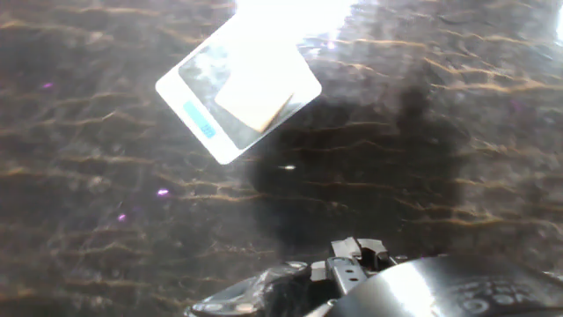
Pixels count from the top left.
is the camera less than 33 inches away from the surface at (69,166)
A: No B: Yes
B: Yes
Find the distance between the surface at (501,99) and the camera.
A: 7.4 inches B: 15.7 inches C: 33.6 inches D: 71.6 inches
B: 15.7 inches
Would you say the surface at (25,253) is behind the surface at (529,56), depth-wise, from the camera's view?
A: No B: Yes
B: Yes
Can you tell how far the surface at (447,207) is from the camera?
A: 17.0 inches B: 27.5 inches
A: 17.0 inches
